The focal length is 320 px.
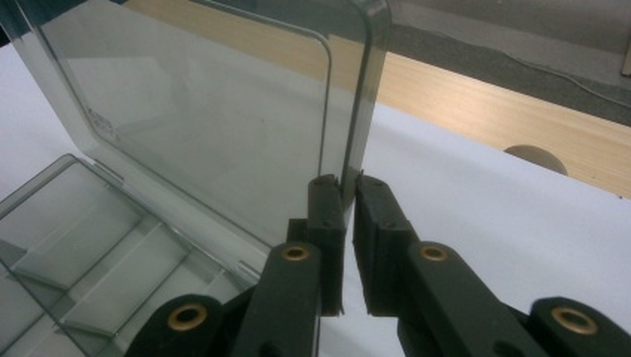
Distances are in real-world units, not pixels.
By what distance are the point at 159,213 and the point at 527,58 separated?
1.525 meters

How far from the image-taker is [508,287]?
0.185 meters

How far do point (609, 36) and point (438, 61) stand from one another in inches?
28.50

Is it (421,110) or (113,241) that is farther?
(421,110)

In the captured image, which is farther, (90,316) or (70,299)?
(70,299)

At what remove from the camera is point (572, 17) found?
1421mm

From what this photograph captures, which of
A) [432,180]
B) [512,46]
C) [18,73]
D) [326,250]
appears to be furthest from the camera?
[512,46]

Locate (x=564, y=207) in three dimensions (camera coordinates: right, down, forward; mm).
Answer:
(163, 19, 210)

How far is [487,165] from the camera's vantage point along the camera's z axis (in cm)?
23.4

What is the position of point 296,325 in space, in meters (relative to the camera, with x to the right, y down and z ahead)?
(-0.003, 0.023, 0.052)

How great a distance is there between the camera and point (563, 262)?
19.0 cm

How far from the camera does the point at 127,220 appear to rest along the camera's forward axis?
0.704 ft

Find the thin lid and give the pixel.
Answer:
(223, 112)

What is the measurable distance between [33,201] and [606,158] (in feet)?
1.346

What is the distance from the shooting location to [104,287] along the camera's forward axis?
16.3cm

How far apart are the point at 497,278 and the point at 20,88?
449 millimetres

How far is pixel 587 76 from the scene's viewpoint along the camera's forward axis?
120.1 cm

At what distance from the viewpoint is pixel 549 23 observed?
1405 mm
